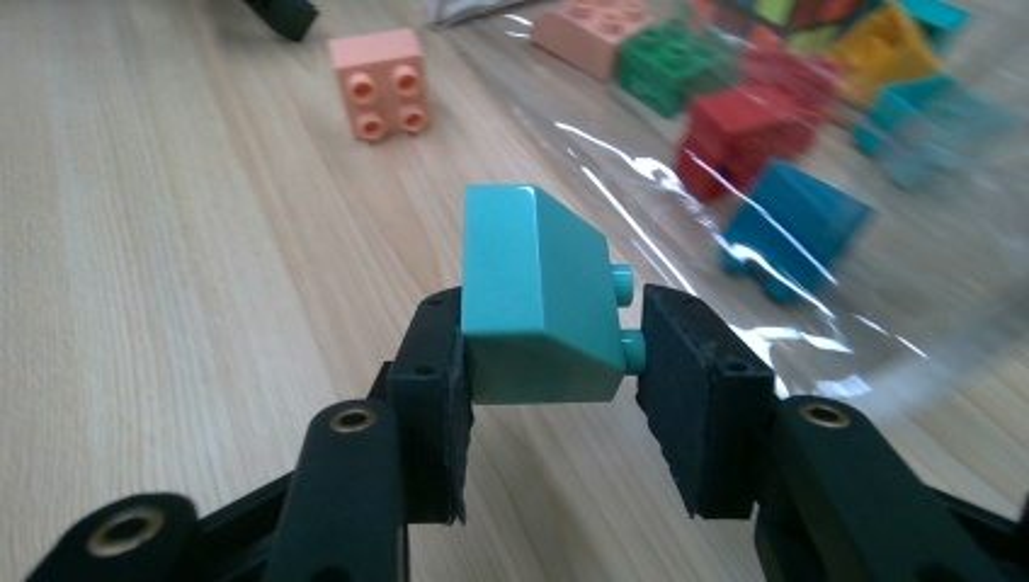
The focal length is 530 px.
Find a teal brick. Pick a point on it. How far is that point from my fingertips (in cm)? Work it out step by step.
Where the fingertips would meet: at (555, 322), depth ≈ 11.2 cm
Teal brick: at (542, 297), depth ≈ 8.4 cm
Forward = object depth - fingertip depth = 8.4 - 11.2 = -2.8 cm
Right of the fingertips ≈ -0.4 cm
Down from the fingertips ≈ -0.6 cm
Total distance = √(forward² + right² + down²) = √((-2.8)² + (-0.4)² + (-0.6)²) = 2.9 cm
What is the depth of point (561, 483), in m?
0.133
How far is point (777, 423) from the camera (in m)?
0.068
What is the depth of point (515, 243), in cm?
8.9
